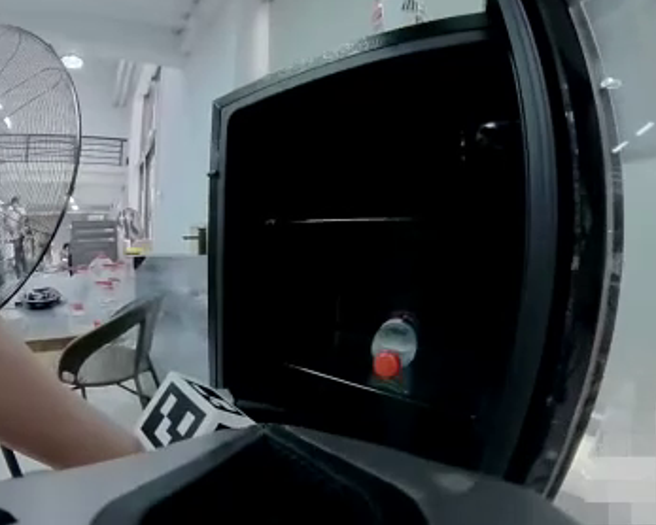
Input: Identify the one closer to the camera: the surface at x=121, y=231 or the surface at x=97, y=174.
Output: The surface at x=121, y=231, it seems.
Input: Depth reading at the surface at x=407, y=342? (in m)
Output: Depth: 0.42 m.
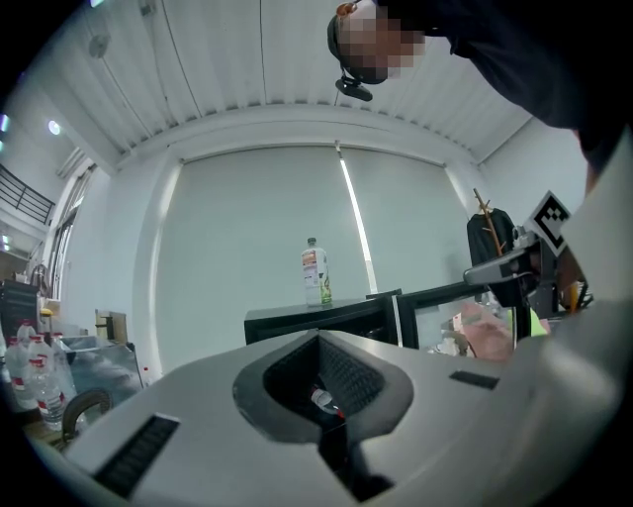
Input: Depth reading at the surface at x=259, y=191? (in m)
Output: Depth: 1.19 m.
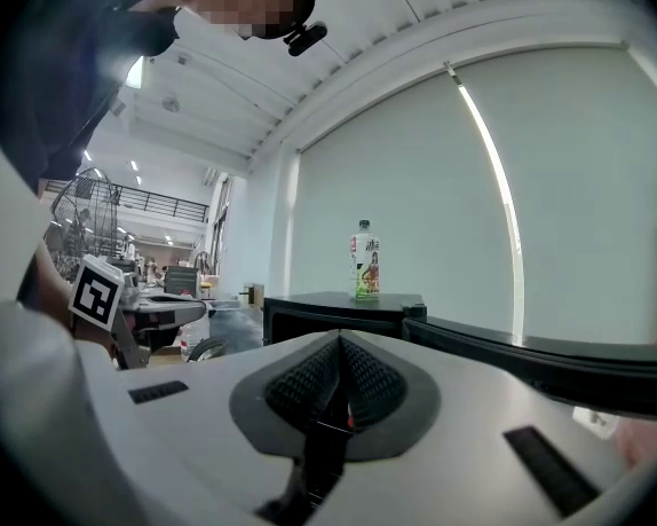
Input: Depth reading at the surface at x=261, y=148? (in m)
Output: Depth: 2.12 m.
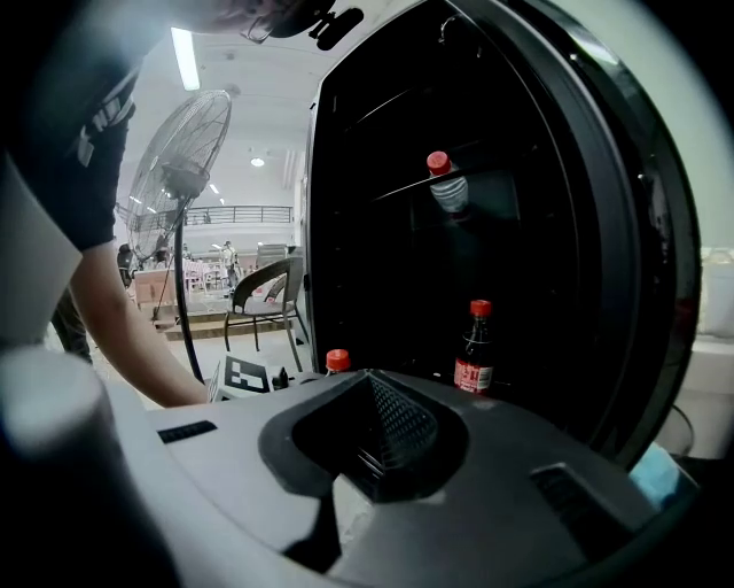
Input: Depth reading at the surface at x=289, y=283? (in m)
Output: Depth: 0.92 m.
